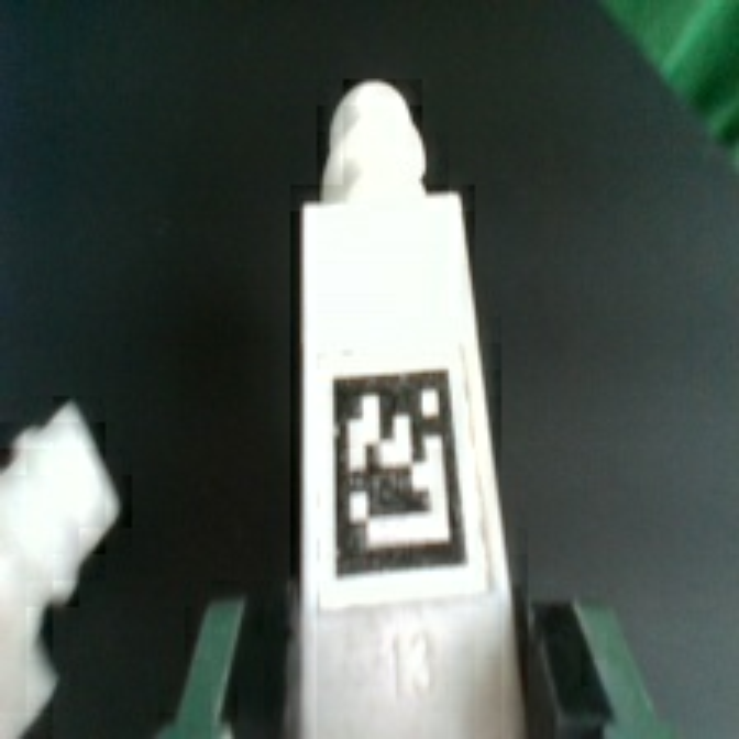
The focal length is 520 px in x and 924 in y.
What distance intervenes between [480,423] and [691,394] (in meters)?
0.12

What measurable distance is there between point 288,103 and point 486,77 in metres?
0.08

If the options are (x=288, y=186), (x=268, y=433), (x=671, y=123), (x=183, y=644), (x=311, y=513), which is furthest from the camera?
(x=671, y=123)

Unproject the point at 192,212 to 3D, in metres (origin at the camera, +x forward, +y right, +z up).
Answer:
(0.182, -0.064, 0.030)

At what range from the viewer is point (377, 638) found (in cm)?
7.7

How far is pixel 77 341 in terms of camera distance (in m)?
0.16

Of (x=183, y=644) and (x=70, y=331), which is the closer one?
(x=183, y=644)

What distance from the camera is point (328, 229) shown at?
0.10 meters

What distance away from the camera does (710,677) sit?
5.64 inches

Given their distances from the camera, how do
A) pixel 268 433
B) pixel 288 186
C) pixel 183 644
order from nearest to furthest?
pixel 183 644
pixel 268 433
pixel 288 186

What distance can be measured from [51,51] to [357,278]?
0.578ft

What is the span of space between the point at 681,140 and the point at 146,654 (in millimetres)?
220

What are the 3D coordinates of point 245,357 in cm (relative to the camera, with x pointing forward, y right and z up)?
(16.5, -4.1, 0.1)

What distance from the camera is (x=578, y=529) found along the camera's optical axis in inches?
6.10

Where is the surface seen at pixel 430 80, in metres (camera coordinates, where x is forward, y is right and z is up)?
(0.214, 0.023, 0.065)

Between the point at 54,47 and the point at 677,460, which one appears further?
the point at 54,47

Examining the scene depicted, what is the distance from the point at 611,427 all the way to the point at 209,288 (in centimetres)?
13.3

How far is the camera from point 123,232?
0.18 m

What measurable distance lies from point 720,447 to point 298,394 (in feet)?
0.44

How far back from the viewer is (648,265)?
0.19m

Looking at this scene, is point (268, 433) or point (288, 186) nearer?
point (268, 433)

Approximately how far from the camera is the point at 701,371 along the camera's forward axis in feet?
0.58

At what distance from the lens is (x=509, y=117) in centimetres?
21.0
